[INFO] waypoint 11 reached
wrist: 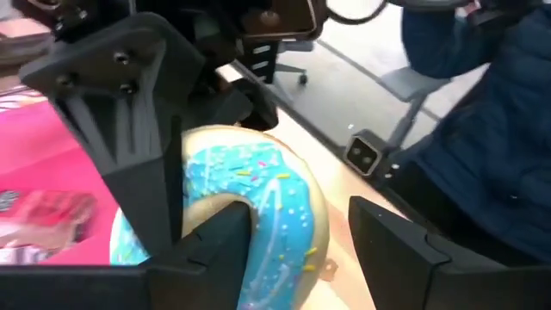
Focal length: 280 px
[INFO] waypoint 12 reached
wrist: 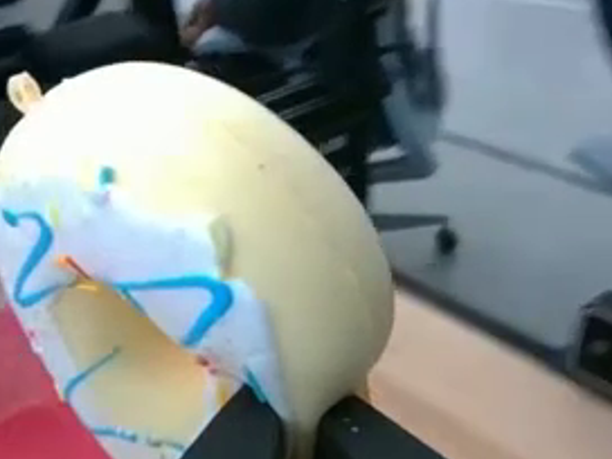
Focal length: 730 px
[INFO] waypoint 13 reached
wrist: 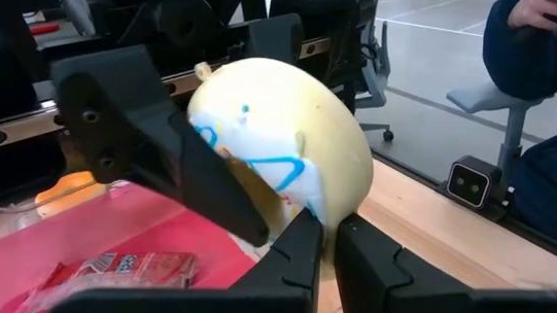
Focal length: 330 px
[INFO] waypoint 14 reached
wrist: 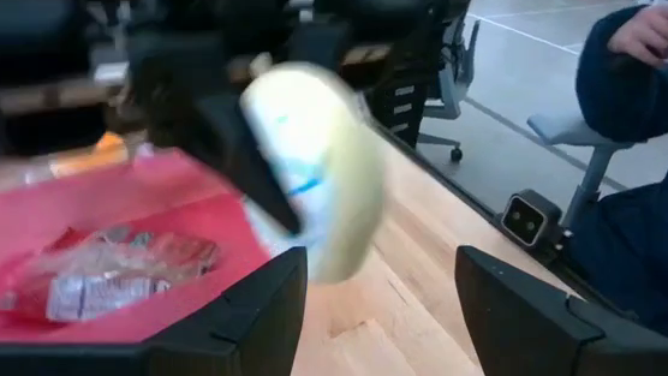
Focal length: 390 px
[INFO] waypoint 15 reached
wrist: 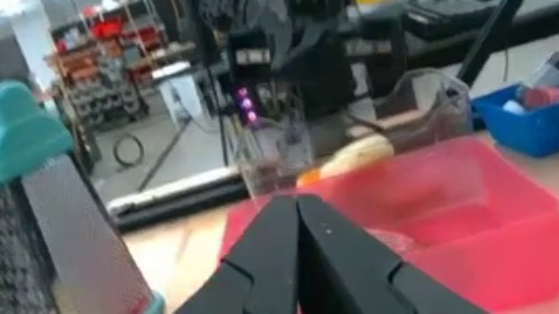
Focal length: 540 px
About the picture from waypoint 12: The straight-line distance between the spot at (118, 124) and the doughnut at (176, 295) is 2.3 centimeters.
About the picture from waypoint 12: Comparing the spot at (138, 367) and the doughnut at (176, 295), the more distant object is the spot at (138, 367).
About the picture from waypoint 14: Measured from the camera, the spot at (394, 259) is 39.3 centimeters away.
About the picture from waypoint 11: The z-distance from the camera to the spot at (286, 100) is 181.4 centimeters.
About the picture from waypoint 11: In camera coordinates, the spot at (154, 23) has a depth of 8.1 centimeters.
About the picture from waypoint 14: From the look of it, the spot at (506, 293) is 7.8 centimeters from the camera.
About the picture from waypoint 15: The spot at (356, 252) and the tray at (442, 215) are 47.9 centimeters apart.
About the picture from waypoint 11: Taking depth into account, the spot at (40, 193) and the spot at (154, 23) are 29.0 centimeters apart.
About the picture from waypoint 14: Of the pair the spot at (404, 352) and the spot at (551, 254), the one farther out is the spot at (551, 254).
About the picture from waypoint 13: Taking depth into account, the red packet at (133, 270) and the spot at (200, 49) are 27.1 centimeters apart.
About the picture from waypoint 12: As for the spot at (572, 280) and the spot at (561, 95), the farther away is the spot at (561, 95).
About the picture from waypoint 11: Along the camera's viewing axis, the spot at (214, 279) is 6.0 centimeters out.
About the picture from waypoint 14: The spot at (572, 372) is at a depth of 5.9 centimeters.
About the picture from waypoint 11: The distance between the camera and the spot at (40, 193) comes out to 27.6 centimeters.
